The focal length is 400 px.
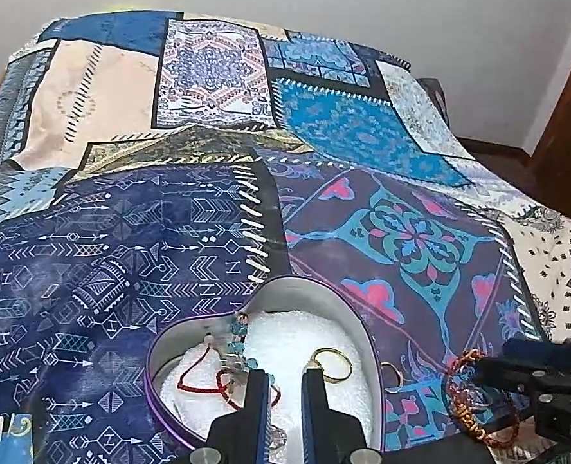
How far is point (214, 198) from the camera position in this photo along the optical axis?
0.802 ft

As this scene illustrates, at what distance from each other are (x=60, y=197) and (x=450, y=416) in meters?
0.281

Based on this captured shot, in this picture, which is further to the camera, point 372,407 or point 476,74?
point 476,74

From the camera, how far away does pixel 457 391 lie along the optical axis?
7.85 inches

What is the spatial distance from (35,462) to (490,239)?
0.333 metres

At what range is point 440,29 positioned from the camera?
1.426 meters

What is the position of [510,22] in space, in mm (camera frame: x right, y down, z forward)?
(1024, -1013, 1437)

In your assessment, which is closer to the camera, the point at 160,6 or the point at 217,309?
the point at 217,309

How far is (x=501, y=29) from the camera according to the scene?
1.455m

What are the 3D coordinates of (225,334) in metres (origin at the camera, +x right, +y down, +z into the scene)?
(-0.026, 0.045, 0.167)

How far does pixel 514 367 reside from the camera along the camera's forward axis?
18.3cm

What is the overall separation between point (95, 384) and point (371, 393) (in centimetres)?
12.5

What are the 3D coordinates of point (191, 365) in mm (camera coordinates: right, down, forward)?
(-39, 54, 152)

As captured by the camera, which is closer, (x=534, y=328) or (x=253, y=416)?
(x=253, y=416)

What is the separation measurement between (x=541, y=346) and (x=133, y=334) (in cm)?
23.2

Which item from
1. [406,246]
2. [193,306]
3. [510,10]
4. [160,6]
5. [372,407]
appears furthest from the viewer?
[510,10]

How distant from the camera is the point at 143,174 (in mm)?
256

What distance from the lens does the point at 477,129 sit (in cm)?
185.1

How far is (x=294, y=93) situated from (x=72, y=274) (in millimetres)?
482

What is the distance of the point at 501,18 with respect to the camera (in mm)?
1416

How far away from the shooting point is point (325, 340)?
17.6 cm

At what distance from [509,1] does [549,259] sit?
5.569 feet

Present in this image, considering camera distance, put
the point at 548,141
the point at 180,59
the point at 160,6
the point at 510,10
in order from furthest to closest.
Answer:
the point at 548,141, the point at 510,10, the point at 160,6, the point at 180,59
